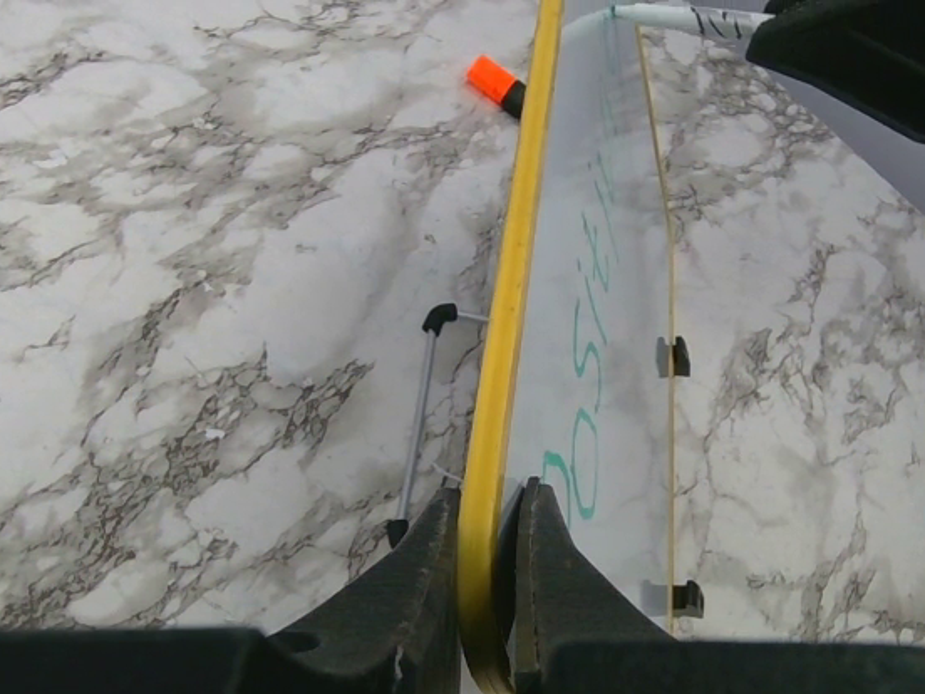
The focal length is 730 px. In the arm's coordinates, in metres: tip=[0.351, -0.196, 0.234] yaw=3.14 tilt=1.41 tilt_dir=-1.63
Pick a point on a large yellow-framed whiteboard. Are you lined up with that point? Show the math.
Large yellow-framed whiteboard: pixel (572, 419)
Going straight down, the gripper lands at: (492, 503)
Offset right in the picture ~ 0.027 m
Offset up in the picture ~ 0.034 m
Picture right, in the arm's axes = (cos(yaw), sin(yaw)) = (cos(3.14), sin(3.14)) = (-1.000, 0.002)
Picture up, in the arm's axes = (-sin(yaw), cos(yaw)) = (-0.002, -1.000)
Move = offset right * picture right + offset up * picture up = 0.027 * (-1.000, 0.002) + 0.034 * (-0.002, -1.000) = (-0.027, -0.034) m
Goal = tip + move = (0.351, -0.196) + (-0.027, -0.034) = (0.324, -0.230) m
Distance to move = sqrt((-0.027)**2 + (-0.034)**2) = 0.043 m
Lined up (within 0.02 m)? 0.043 >= 0.02, so no
